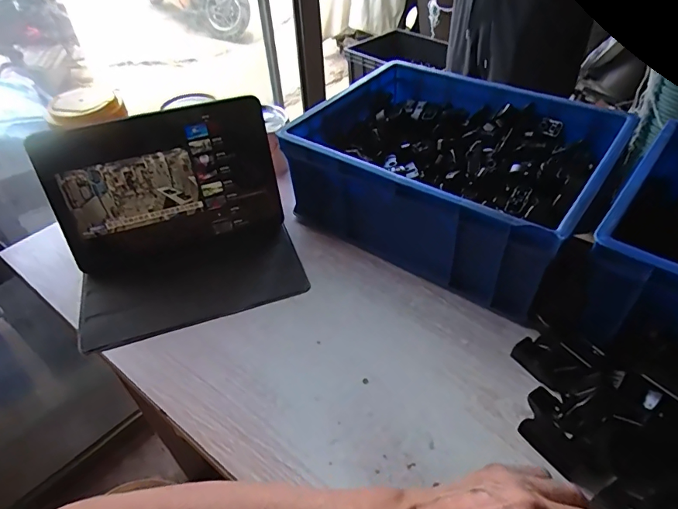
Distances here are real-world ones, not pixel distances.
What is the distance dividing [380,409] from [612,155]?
1.145 ft

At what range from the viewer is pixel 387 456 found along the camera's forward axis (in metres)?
0.383

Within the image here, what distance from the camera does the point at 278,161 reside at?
0.692 m

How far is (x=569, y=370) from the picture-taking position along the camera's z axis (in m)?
0.395

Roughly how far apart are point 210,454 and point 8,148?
0.800 meters

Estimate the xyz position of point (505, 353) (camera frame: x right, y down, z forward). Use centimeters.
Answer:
(16.6, 9.9, 45.0)

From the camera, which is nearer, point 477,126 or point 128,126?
point 128,126

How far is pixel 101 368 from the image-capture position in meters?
1.184

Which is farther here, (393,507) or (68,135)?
(68,135)

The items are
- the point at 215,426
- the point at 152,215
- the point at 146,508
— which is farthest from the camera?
the point at 152,215

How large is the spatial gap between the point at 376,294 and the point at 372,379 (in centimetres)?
10.6

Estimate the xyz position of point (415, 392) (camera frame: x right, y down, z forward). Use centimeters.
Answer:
(7.2, 13.0, 42.5)

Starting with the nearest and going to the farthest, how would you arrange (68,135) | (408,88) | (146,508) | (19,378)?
(146,508)
(68,135)
(408,88)
(19,378)

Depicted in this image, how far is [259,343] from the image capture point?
1.544 ft

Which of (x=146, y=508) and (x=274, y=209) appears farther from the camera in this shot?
(x=274, y=209)

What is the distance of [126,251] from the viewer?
1.793 ft

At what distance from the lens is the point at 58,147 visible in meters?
0.504

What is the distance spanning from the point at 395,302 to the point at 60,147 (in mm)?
413

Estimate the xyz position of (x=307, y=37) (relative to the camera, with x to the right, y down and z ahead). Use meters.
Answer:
(-0.072, -0.488, 1.015)

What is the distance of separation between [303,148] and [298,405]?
0.943ft

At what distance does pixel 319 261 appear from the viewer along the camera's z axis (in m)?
0.557

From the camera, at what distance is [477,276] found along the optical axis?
467 millimetres

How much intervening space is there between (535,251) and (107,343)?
0.439 meters
